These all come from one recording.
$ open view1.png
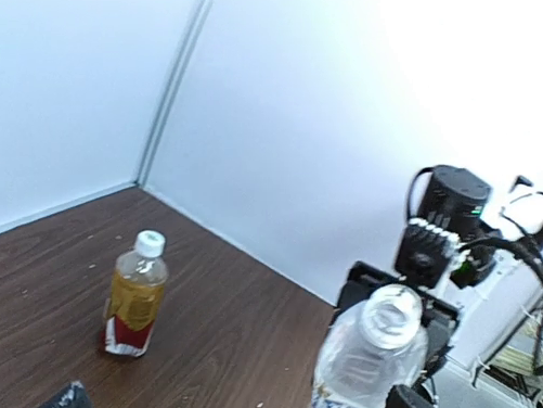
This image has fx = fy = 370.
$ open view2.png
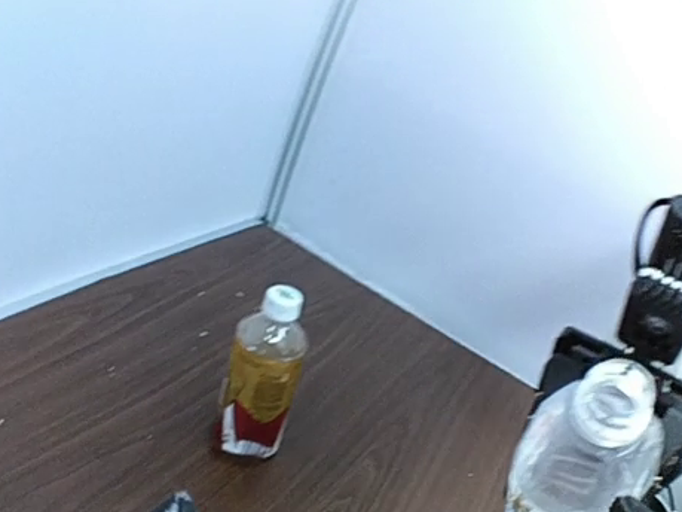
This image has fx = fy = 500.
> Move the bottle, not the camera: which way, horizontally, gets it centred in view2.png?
left
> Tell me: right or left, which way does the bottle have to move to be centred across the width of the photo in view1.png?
left
